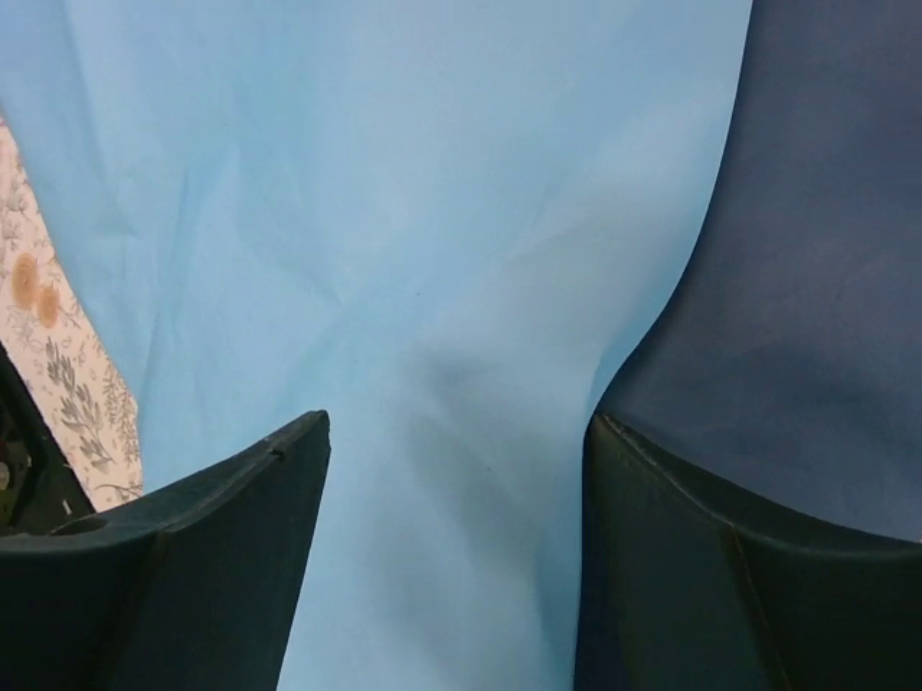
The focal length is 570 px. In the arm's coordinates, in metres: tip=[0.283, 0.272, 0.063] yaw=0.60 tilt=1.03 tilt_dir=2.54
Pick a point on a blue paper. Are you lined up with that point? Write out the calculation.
Blue paper: pixel (408, 216)
Going straight down, the gripper lands at: (496, 419)
Offset right in the picture ~ -0.034 m
Offset up in the picture ~ 0.067 m
Picture right, in the arm's axes = (cos(yaw), sin(yaw)) = (cos(0.60), sin(0.60)) = (0.825, 0.565)
Picture up, in the arm's axes = (-sin(yaw), cos(yaw)) = (-0.565, 0.825)
Move = offset right * picture right + offset up * picture up = -0.034 * (0.825, 0.565) + 0.067 * (-0.565, 0.825) = (-0.066, 0.036) m
New position = tip + move = (0.283, 0.272) + (-0.066, 0.036) = (0.217, 0.308) m
Distance to move = sqrt((-0.066)**2 + 0.036**2) = 0.075 m
Lined up (within 0.02 m)? 0.075 >= 0.02, so no
